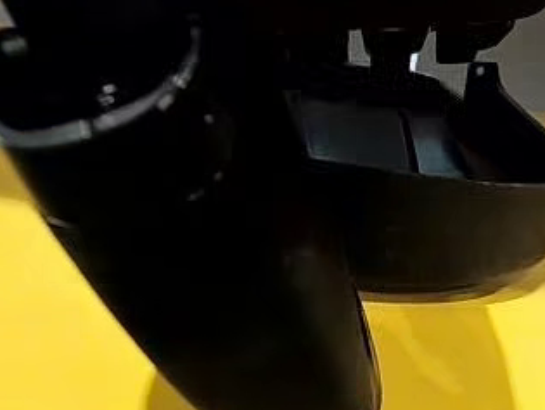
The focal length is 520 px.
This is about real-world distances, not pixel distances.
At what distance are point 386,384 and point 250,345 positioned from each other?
48mm

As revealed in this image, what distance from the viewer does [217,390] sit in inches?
2.78

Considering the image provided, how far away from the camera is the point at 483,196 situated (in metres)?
0.12

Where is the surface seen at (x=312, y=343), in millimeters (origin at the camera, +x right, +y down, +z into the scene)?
(5, 19, 70)

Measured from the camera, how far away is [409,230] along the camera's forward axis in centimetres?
12.6

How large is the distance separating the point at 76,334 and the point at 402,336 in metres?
0.07

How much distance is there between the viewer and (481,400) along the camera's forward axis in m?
0.10

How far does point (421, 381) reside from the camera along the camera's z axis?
0.10 m

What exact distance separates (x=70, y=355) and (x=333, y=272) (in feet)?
0.20

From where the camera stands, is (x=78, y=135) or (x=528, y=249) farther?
(x=528, y=249)

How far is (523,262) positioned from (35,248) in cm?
12.9

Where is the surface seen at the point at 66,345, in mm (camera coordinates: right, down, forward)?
(-40, 28, 109)

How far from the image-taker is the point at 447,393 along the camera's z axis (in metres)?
0.10

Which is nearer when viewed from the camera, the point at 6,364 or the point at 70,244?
the point at 70,244

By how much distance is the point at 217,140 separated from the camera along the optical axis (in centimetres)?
5.7

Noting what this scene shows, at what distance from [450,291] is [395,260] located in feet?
0.06

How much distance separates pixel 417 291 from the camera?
131 mm

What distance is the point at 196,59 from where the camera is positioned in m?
0.06

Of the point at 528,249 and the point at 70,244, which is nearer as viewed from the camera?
the point at 70,244

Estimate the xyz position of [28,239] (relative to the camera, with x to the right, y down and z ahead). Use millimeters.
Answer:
(-61, 9, 143)
